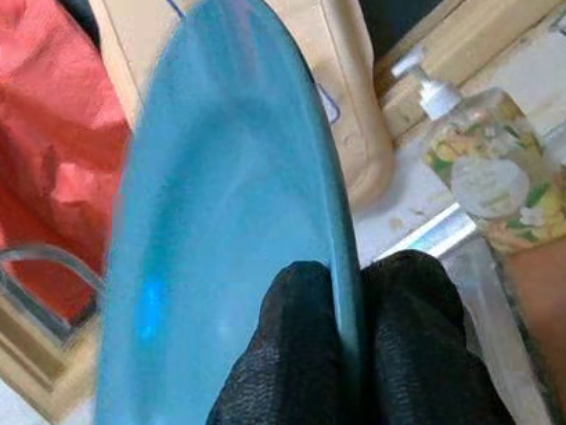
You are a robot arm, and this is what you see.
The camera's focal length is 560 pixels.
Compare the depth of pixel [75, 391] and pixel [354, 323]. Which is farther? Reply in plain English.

Given pixel [75, 391] and pixel [354, 323], the farther one from the lens is pixel [75, 391].

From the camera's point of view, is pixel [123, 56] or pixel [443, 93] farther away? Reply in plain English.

For pixel [443, 93] versus pixel [123, 56], the deeper object is pixel [123, 56].

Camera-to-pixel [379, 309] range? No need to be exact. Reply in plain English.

From the lens, pixel [379, 309] is about 8 cm away.

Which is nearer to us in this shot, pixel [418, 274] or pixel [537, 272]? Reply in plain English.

The nearer to the camera, of pixel [418, 274] and pixel [537, 272], is pixel [418, 274].

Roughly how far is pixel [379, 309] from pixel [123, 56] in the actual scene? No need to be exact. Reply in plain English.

In the real scene, pixel [379, 309] and pixel [123, 56] are separated by 59 cm, point to point.

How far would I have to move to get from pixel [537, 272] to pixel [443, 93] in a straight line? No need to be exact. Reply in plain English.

Between pixel [537, 272] and pixel [443, 93], the distance is 15 cm.

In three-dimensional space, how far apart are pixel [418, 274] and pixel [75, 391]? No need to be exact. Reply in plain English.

The 3D distance between pixel [418, 274] and pixel [75, 391] comes to 82 cm.

